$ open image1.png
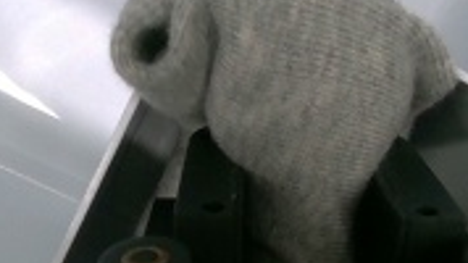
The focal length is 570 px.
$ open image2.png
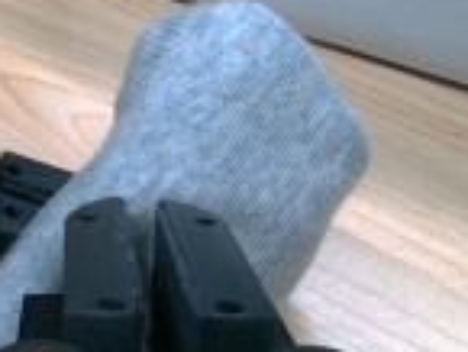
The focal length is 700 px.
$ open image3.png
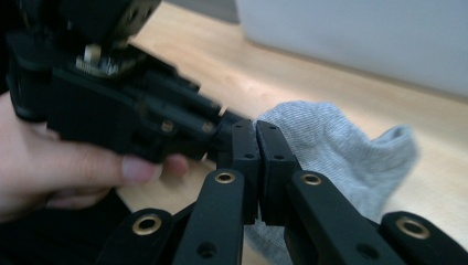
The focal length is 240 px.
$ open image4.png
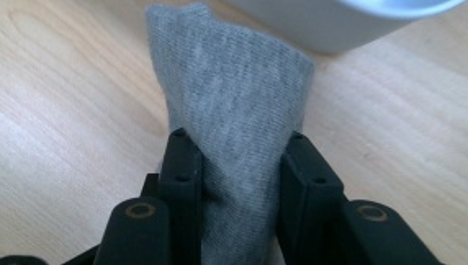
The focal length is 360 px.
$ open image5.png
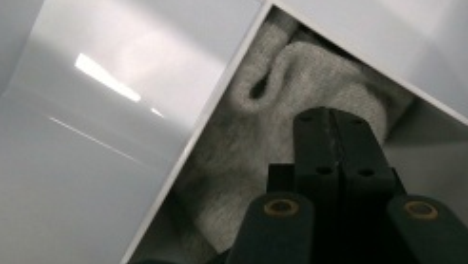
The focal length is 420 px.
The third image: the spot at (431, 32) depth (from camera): 15.2cm
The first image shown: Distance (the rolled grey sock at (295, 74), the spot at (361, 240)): 2.8cm
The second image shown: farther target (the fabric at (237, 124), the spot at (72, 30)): the spot at (72, 30)
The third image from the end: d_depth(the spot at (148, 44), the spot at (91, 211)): 12.9cm
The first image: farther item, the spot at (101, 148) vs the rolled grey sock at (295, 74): the spot at (101, 148)
